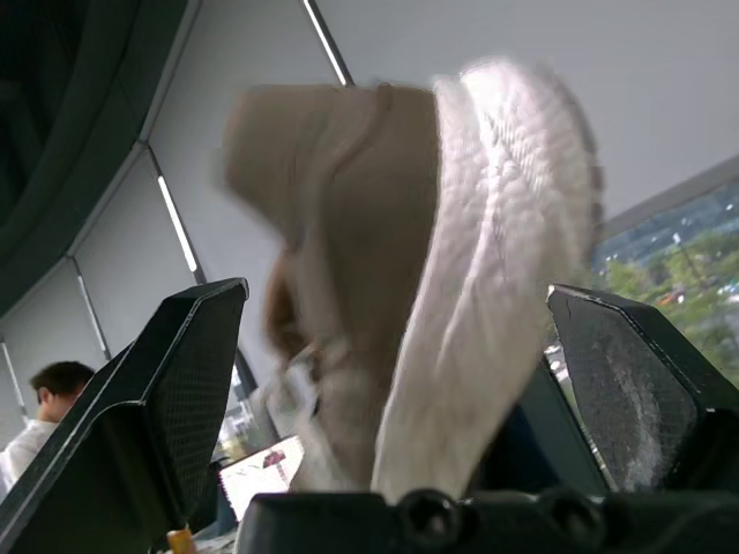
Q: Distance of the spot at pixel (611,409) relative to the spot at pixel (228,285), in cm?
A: ~7.9 centimeters.
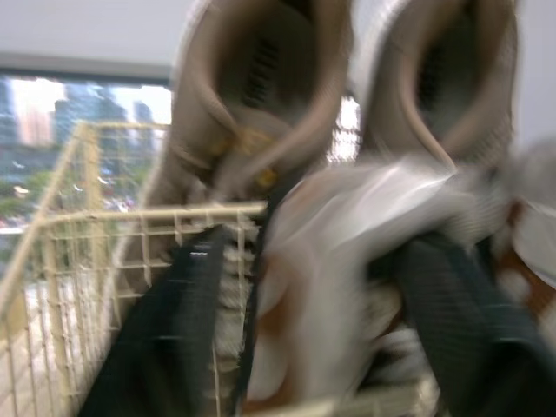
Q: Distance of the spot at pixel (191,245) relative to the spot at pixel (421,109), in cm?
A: ~13.4 centimeters.
